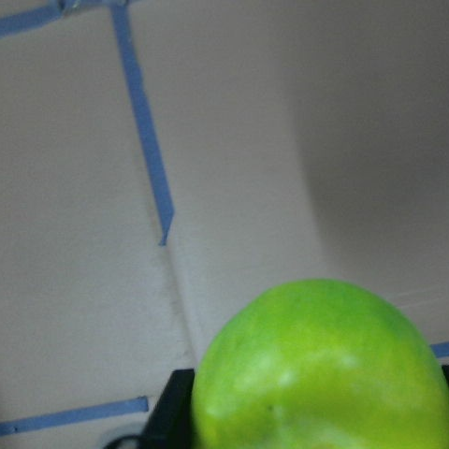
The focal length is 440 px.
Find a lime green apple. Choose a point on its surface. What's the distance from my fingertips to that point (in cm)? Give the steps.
Where the fingertips would meet: pixel (315, 381), depth ≈ 16.0 cm
Lime green apple: pixel (320, 365), depth ≈ 13.9 cm
Ahead = object depth − fingertip depth = 13.9 − 16.0 = -2.1 cm
Right of the fingertips ≈ 0.0 cm
Down from the fingertips ≈ -1.3 cm
Straight-line distance = √(ahead² + right² + down²) = √((-2.1)² + 0.0² + (-1.3)²) = 2.5 cm
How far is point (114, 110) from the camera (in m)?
0.247
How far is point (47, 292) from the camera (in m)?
0.271
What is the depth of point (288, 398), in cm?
13.8
